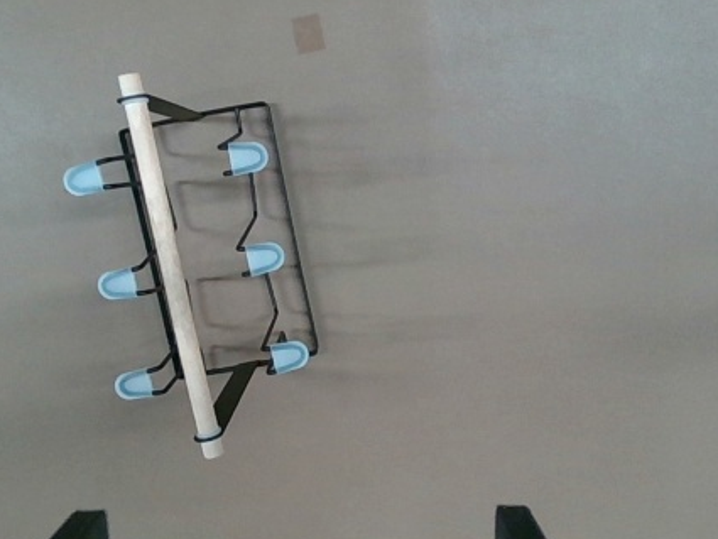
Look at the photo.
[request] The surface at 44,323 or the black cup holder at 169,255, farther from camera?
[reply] the surface at 44,323
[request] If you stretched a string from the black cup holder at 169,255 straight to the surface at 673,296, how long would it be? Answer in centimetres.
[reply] ~45.0 centimetres
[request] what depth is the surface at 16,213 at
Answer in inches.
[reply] ~22.6 inches
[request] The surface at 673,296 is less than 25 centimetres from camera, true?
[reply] no
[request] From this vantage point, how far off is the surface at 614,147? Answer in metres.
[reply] ~0.576 metres
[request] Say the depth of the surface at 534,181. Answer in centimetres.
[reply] ~57.9 centimetres
